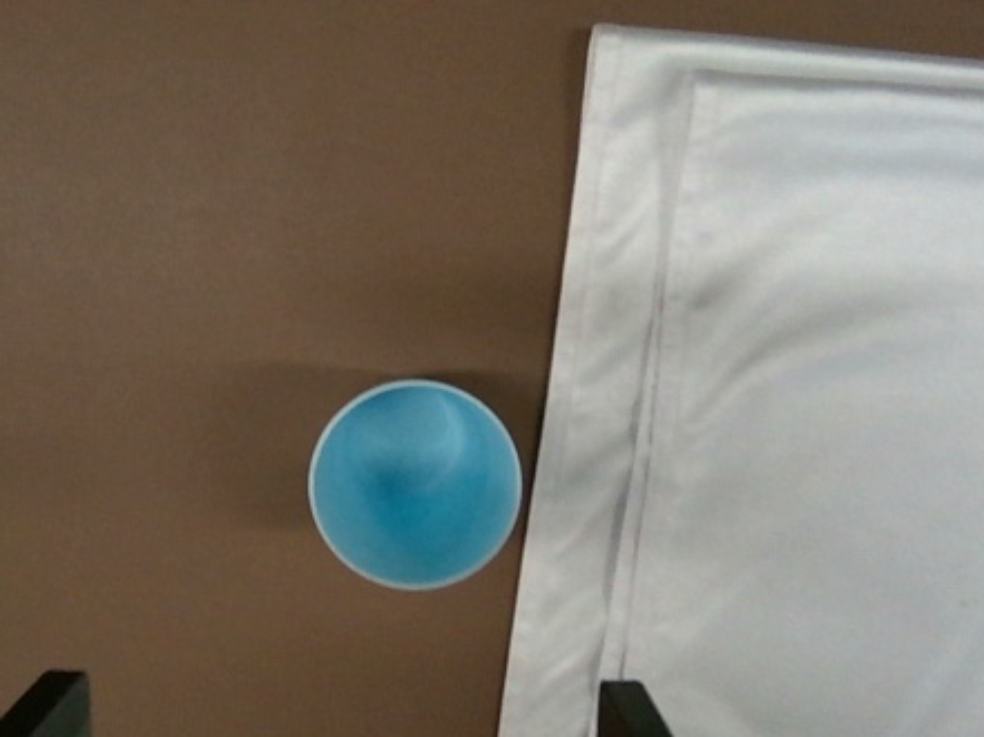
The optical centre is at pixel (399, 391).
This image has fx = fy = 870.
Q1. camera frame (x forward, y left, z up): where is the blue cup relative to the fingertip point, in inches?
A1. [9.1, -0.7, 1.0]

